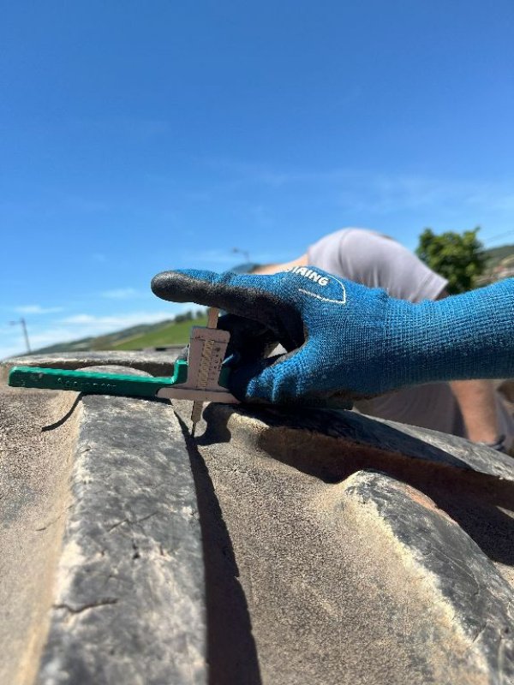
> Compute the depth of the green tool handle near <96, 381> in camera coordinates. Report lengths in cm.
I'd say 49.1 cm.
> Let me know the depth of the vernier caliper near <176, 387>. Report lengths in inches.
It's 19.8 in away.
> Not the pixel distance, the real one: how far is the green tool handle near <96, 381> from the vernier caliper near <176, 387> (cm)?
5.5 cm
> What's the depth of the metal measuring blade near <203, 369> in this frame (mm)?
Approximately 513 mm.
